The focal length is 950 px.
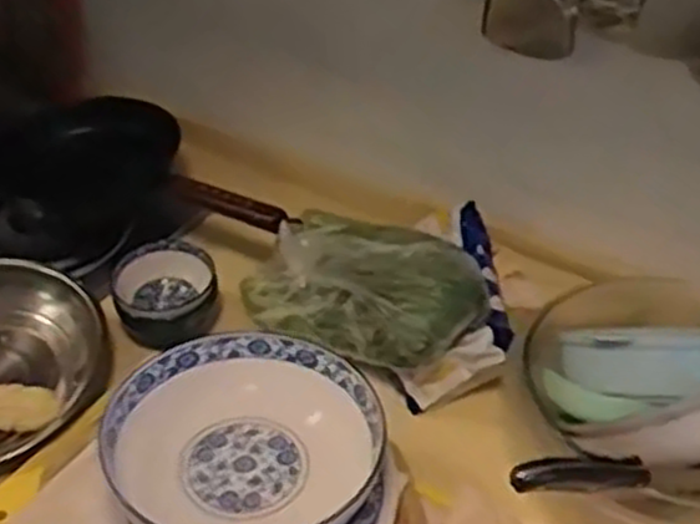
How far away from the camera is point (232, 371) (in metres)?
0.87

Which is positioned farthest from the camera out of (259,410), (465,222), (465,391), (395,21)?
(395,21)

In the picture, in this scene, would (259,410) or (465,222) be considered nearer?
(259,410)

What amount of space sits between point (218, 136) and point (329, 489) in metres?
0.71

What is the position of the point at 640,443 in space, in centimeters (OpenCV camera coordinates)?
(22.8, 14.2, 77.3)

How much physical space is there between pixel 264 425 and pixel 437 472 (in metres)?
0.17

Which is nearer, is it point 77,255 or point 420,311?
point 420,311

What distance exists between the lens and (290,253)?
1011mm

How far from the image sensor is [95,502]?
2.684 feet

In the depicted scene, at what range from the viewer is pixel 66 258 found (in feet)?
3.89

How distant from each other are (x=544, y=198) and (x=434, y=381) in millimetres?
262

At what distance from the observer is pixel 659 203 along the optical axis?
1040mm

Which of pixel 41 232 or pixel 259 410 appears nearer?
pixel 259 410

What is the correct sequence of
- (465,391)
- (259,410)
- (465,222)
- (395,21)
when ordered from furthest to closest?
1. (395,21)
2. (465,222)
3. (465,391)
4. (259,410)

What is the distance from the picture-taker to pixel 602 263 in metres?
1.10

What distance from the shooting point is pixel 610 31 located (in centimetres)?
93.0

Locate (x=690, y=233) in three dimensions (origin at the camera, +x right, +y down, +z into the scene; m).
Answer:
(0.366, -0.032, 1.044)

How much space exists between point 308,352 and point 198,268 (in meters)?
0.25

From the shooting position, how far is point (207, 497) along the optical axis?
30.64 inches

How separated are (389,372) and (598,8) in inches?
16.17

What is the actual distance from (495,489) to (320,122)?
82.7 centimetres

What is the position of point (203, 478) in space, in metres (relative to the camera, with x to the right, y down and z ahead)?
(-0.121, 0.178, 0.788)

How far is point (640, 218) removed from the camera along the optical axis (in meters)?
1.06
